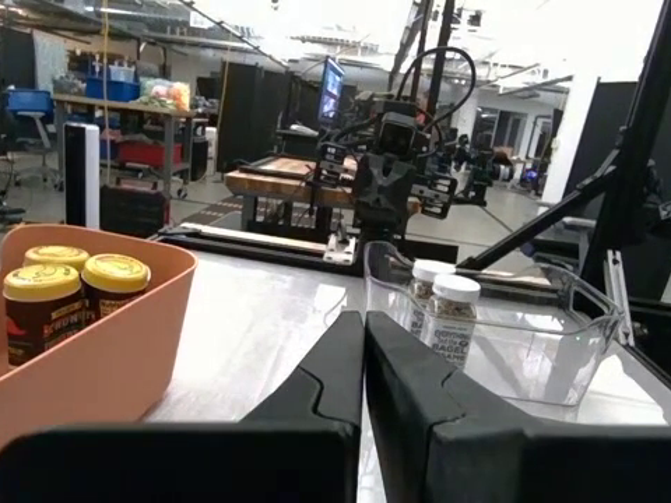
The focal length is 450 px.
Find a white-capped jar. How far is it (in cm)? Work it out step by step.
Position in the image: (450, 308)
Endpoints: (426, 313), (474, 324)
Size in pixels = sqrt((474 - 426)^2 + (324 - 313)^2) = 49 px
Physical size: about 4.6 cm
Depth = focal length * physical size / size in pixels = 450 * 4.6 / 49 = 42.2 cm
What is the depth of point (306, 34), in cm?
460.5
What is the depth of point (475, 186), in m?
1.79
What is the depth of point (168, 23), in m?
4.79
